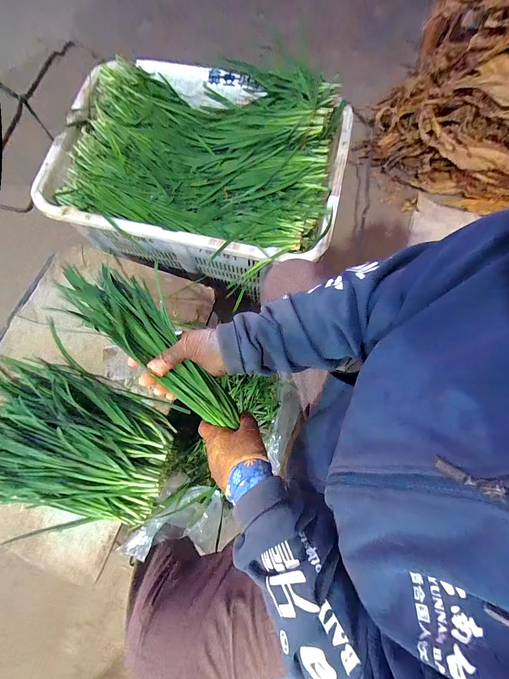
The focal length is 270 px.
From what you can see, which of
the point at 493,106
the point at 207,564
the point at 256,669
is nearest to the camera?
the point at 256,669

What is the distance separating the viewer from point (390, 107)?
100.0 cm

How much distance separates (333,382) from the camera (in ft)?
1.348

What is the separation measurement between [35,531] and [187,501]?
0.897 ft

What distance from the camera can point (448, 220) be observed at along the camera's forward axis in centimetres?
101.4

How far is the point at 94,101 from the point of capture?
0.683 metres

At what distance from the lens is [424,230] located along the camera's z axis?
1.020 m

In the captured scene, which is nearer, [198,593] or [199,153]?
[198,593]

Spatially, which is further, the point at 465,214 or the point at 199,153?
the point at 465,214

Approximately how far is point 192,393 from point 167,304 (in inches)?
11.90

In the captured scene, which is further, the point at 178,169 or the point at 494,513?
the point at 178,169

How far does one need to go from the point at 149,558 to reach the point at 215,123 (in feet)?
3.412

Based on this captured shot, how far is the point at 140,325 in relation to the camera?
14.84 inches

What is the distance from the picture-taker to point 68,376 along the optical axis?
1.848 ft

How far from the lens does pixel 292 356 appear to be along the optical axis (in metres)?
0.395

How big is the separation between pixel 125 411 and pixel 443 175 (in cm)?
130.2

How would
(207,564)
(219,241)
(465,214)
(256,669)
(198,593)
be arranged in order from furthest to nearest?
(465,214)
(219,241)
(207,564)
(198,593)
(256,669)

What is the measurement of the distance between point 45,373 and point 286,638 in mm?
609

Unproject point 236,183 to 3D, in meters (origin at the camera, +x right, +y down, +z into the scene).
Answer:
(-0.046, -0.393, 0.676)

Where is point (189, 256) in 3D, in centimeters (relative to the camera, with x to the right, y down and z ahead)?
(-16.6, -21.3, 68.8)

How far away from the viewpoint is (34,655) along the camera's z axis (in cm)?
72.2

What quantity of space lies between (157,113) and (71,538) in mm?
978

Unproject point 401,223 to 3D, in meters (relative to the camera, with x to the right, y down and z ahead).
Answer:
(0.555, -0.438, 1.010)
